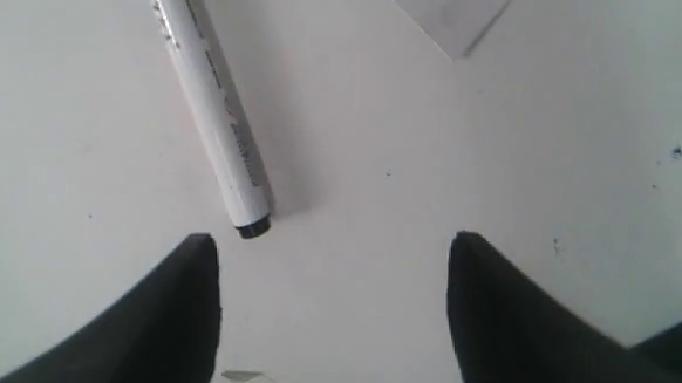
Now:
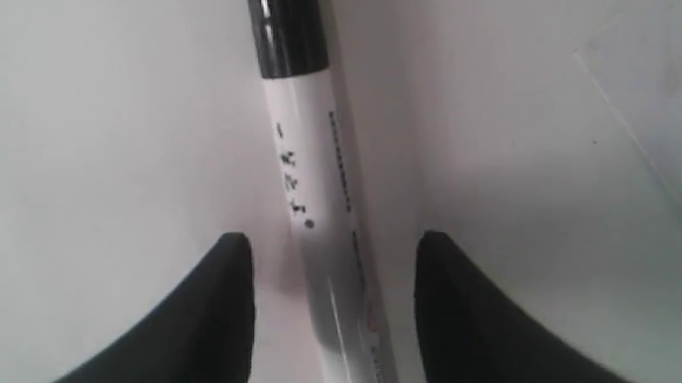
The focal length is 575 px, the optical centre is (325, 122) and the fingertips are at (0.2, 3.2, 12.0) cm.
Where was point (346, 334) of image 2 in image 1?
[212, 114]
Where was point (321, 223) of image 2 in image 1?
[184, 43]
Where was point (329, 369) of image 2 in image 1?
[207, 138]
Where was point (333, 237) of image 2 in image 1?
[193, 52]
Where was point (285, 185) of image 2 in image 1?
[159, 25]
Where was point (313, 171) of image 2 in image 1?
[173, 11]
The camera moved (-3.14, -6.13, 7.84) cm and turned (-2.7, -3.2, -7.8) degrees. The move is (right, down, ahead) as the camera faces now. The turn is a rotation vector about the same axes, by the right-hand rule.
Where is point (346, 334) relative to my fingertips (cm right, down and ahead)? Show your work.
In image 1: (212, 114)
Lens distortion: small
Corrected for the turn = (212, 114) rotated by (2.7, 3.2, 7.8) degrees = (249, 74)
Shift in y = 74 - 334 = -260 px
Pixels from centre = 74 - 122 = -48 px
Depth = (focal length * move down - pixels from centre * move ahead) / shift = (575 * (-6.13) - (-48) * 7.84) / (-260) = (-3524.75 - (-376.32)) / (-260) = -3148.43 / (-260) = 12.1 cm
Right of the camera = (x - centre x) * depth / focal length = (346 - 325) * 12.1 / 575 = 0.4 cm
Down from the camera = (y - centre y) * depth / focal length = (334 - 122) * 12.1 / 575 = 4.5 cm
From the fingertips = (right, down, depth) - fingertips = (0.4, 4.5, 12.1) - (0.2, 3.2, 12.0) = (0.2, 1.3, 0.1) cm
Would the fingertips close on that exact spot? maybe
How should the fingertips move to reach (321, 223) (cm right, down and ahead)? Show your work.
In image 1: (184, 43)
Lens distortion: small
Corrected for the turn = (184, 43) rotated by (2.7, 3.2, 7.8) degrees = (230, 0)
Shift in y = 0 - 223 = -223 px
Pixels from centre = 0 - 122 = -122 px
Depth = (focal length * move down - pixels from centre * move ahead) / shift = (575 * (-6.13) - (-122) * 7.84) / (-223) = (-3524.75 - (-956.48)) / (-223) = -2568.27 / (-223) = 11.5 cm
Right of the camera = (x - centre x) * depth / focal length = (321 - 325) * 11.5 / 575 = -0.1 cm
Down from the camera = (y - centre y) * depth / focal length = (223 - 122) * 11.5 / 575 = 2.0 cm
From the fingertips = (right, down, depth) - fingertips = (-0.1, 2.0, 11.5) - (0.2, 3.2, 12.0) = (-0.3, -1.2, -0.5) cm
Would the fingertips close on that exact spot? maybe
